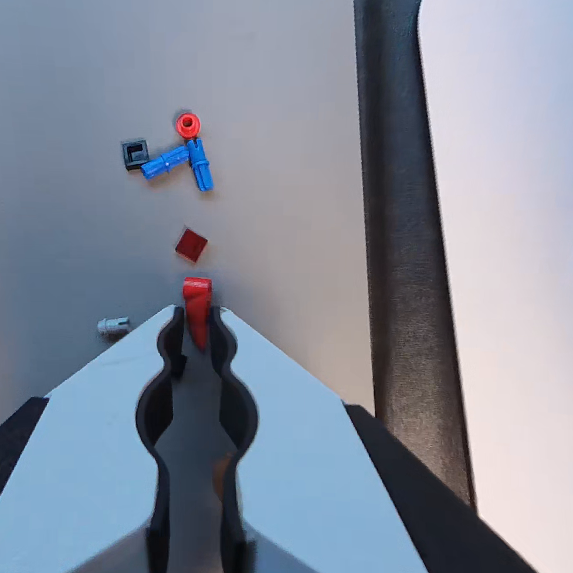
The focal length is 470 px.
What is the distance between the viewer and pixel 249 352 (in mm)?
110

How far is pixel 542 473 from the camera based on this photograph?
16.0cm

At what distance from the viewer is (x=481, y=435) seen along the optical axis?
0.16m

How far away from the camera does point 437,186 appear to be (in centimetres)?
16.9

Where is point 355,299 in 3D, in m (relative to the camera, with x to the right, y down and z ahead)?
(0.020, 0.006, 0.162)

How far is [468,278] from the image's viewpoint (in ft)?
0.54

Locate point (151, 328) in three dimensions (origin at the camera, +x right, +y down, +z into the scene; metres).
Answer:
(-0.035, 0.011, 0.114)

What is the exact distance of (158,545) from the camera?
6.5 centimetres

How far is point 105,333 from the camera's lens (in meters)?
0.14

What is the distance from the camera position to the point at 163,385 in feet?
0.32

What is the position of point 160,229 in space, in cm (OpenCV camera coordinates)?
(-4.3, -1.7, 15.4)

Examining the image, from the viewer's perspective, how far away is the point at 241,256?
0.16 metres
